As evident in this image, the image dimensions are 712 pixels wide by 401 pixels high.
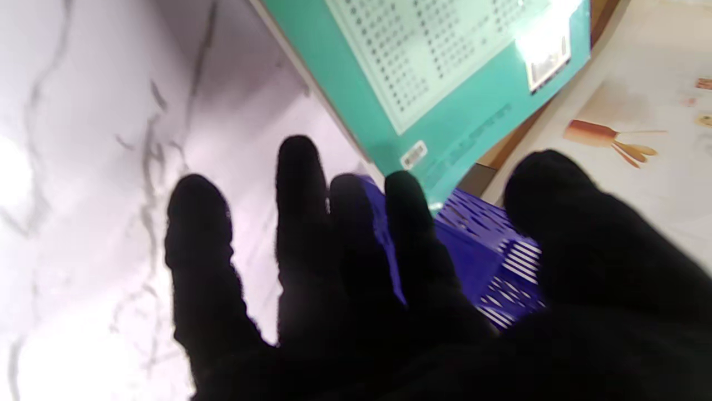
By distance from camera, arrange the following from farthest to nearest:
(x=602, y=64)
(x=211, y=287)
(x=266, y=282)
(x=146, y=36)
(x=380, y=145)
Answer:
1. (x=602, y=64)
2. (x=266, y=282)
3. (x=380, y=145)
4. (x=146, y=36)
5. (x=211, y=287)

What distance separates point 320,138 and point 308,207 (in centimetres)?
11.9

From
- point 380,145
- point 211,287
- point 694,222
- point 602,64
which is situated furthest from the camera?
point 602,64

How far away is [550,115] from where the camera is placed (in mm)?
615

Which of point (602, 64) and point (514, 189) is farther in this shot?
point (602, 64)

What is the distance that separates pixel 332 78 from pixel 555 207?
0.303 ft

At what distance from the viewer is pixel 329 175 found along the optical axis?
234mm

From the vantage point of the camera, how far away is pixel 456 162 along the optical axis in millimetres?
172

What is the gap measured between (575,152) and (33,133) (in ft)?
2.361

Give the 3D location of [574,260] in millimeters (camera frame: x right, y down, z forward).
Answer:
(46, 12, 61)

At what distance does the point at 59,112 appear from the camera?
0.100 metres

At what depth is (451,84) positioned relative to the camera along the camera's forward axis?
148 millimetres

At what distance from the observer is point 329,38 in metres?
0.116

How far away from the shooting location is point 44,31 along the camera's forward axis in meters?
0.088

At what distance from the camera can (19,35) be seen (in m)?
0.085

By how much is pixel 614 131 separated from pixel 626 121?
3.0 cm

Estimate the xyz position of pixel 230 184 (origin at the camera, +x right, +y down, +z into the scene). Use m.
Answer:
(-0.066, -0.009, 0.168)

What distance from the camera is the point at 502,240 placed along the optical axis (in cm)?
23.8

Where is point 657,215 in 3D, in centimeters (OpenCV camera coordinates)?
(50.7, 2.5, 48.8)

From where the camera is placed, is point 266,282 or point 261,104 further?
point 266,282

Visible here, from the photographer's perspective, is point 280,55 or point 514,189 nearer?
point 514,189

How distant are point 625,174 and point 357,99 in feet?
2.052
